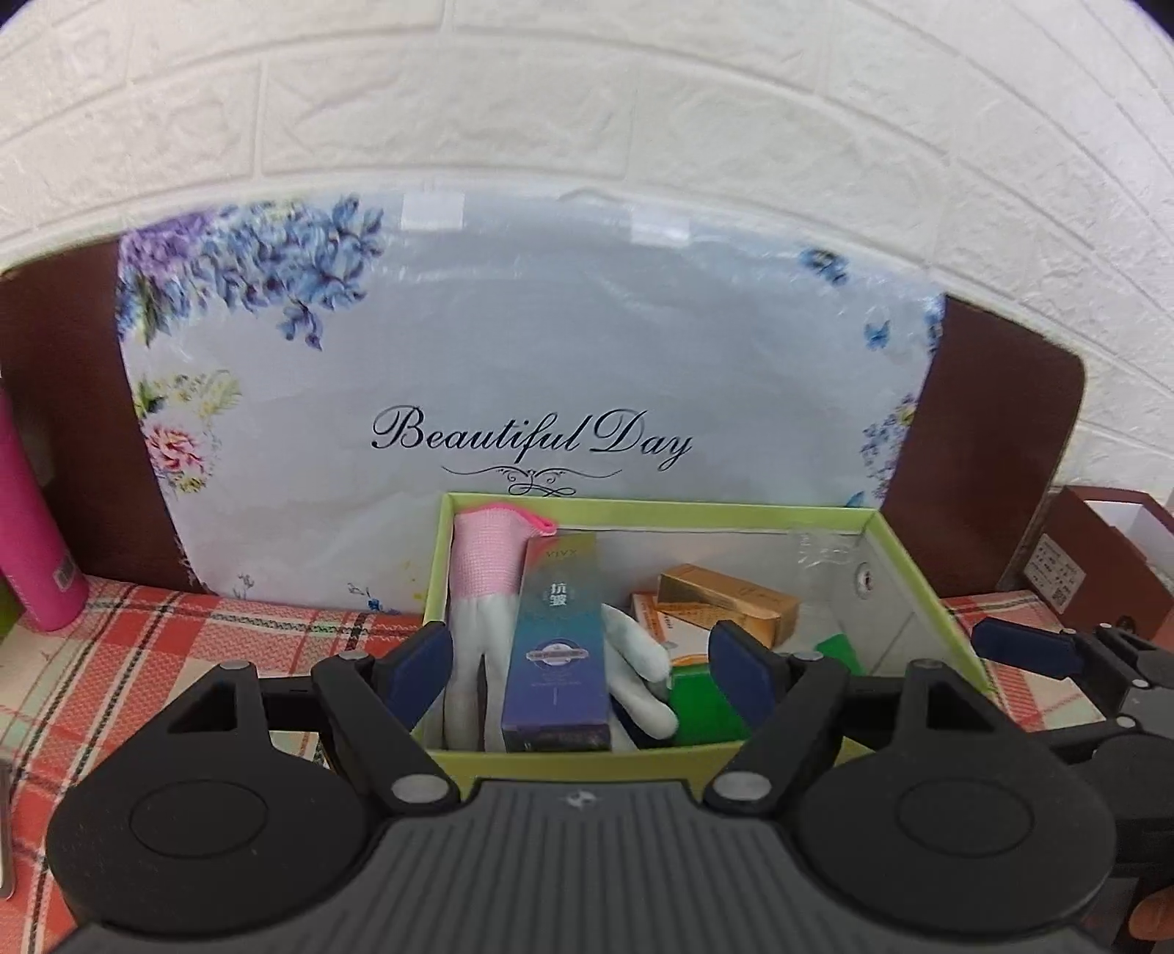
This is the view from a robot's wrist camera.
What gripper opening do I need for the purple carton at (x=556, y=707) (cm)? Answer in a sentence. The estimated width of the purple carton at (x=556, y=707) is 3.9 cm.
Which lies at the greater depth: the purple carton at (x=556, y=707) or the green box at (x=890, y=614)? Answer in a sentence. Of the purple carton at (x=556, y=707) and the green box at (x=890, y=614), the one sitting further away is the green box.
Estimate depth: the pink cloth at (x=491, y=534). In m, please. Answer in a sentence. The z-distance from the camera to the pink cloth at (x=491, y=534) is 0.287 m.
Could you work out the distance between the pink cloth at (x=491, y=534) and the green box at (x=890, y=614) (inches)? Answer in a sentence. From the pink cloth at (x=491, y=534) to the green box at (x=890, y=614) it is 9.9 in.
